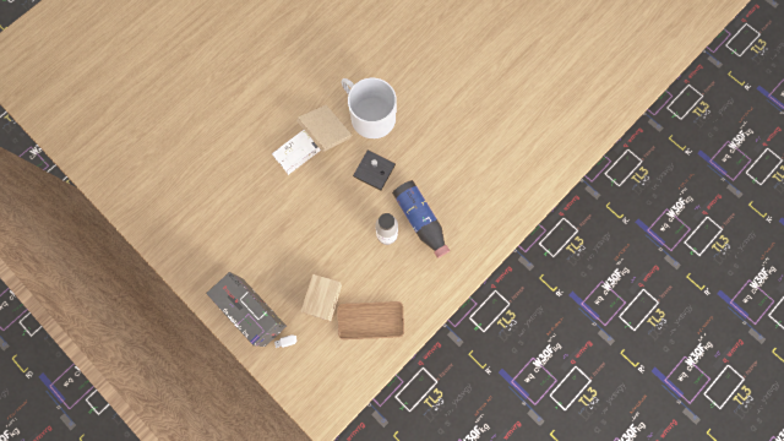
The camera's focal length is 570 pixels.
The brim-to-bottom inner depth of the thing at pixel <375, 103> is 0.083 m.
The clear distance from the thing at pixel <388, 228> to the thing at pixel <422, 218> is 0.028 m.
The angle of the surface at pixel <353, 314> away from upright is 90°.
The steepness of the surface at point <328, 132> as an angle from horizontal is 27°.
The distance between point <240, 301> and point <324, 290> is 0.156 m.
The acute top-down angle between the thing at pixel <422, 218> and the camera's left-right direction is 60°.
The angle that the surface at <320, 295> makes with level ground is 0°.
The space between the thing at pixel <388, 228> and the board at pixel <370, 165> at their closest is 0.072 m.
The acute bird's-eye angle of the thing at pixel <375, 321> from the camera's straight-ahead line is 88°.
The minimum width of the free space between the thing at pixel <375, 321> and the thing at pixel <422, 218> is 0.113 m.
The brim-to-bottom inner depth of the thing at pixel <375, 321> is 0.009 m.
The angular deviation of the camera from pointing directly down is 13°.
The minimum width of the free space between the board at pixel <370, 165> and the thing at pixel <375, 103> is 0.029 m.
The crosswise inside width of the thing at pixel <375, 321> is 0.065 m.
